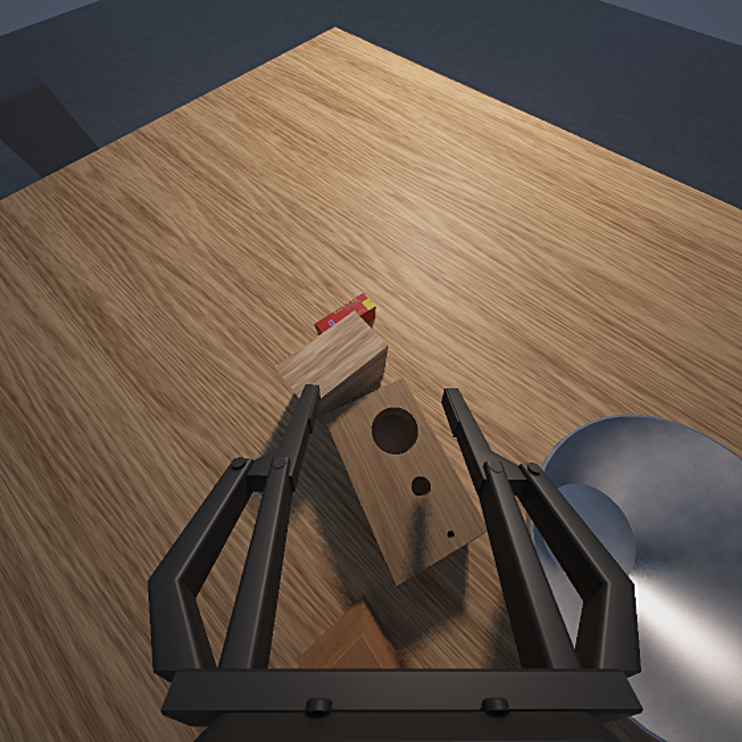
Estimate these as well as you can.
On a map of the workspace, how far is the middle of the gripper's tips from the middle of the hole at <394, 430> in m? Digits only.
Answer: 0.02
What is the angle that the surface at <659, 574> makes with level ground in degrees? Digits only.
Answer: 50
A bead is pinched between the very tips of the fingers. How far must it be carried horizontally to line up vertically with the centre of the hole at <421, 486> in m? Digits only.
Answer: 0.06
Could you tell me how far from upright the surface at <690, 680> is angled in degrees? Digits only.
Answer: 32
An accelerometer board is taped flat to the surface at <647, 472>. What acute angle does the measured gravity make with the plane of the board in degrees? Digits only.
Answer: 36
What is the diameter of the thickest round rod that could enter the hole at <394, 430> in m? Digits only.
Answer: 0.03
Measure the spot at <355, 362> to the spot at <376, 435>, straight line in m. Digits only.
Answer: 0.06
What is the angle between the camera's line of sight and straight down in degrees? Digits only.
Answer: 21
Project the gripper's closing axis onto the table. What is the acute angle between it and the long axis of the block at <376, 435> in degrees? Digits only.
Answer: 63
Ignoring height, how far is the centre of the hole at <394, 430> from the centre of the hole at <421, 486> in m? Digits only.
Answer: 0.04
